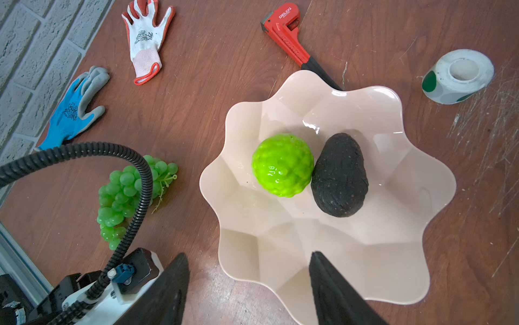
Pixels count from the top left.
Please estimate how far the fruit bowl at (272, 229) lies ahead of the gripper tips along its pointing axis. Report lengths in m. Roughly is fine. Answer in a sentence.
Measured along the approach axis, the fingertips are short of the fruit bowl at (272, 229) by 0.12 metres.

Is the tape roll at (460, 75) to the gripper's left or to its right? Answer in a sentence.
With respect to the fingers, the tape roll at (460, 75) is located on the right.

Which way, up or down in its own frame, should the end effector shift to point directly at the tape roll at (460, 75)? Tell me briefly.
Move the gripper up.

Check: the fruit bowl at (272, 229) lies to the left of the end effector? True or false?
False

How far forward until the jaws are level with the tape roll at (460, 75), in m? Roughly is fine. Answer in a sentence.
Only counting the approach direction, the tape roll at (460, 75) is forward of the fingertip plane by 0.17 metres.

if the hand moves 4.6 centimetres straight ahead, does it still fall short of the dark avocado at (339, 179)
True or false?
True

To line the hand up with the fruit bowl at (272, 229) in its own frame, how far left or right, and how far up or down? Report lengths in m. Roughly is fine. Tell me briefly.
It's 0.03 metres to the right and 0.10 metres down.

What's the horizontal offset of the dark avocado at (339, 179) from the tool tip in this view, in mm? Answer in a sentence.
Laterally, the dark avocado at (339, 179) lies away from the gripper tips by 98 millimetres to the right.

